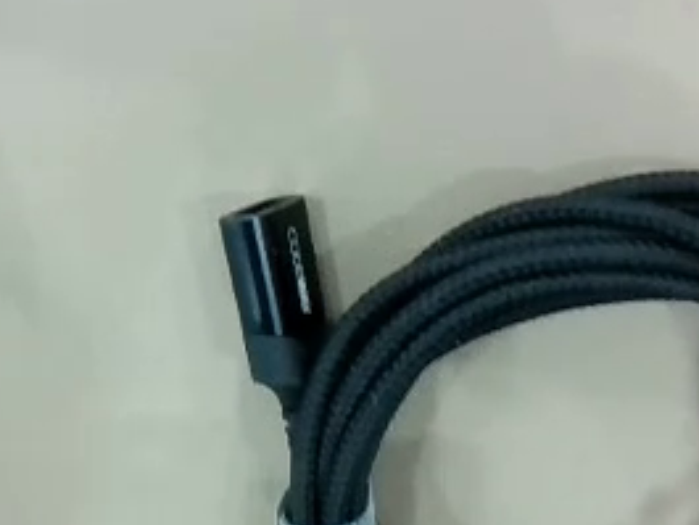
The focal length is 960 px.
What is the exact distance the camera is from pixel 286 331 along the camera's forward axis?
163mm

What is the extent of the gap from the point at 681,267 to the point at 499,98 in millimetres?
41

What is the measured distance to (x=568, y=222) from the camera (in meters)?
0.15

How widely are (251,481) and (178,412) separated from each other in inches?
0.78

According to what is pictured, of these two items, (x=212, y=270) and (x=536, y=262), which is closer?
(x=536, y=262)

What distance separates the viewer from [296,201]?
6.42 inches

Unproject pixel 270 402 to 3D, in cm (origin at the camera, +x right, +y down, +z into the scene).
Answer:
(-1.5, 2.6, 17.9)

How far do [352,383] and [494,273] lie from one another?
3.0 cm

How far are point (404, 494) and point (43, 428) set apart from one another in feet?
0.24

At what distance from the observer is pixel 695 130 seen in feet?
0.51

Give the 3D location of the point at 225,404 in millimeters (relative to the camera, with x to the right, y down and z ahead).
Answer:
(-24, 27, 181)

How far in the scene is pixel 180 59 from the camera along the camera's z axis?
16.5 cm

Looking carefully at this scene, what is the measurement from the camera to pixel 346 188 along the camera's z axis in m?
0.17

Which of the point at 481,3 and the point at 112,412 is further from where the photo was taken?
the point at 112,412

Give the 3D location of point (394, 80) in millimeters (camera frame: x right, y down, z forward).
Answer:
(8, -31, 161)

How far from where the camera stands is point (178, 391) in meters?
0.18

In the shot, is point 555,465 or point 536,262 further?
point 555,465

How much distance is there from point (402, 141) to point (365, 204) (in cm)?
1.3

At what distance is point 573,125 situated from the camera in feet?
0.52

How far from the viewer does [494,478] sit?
0.582 ft
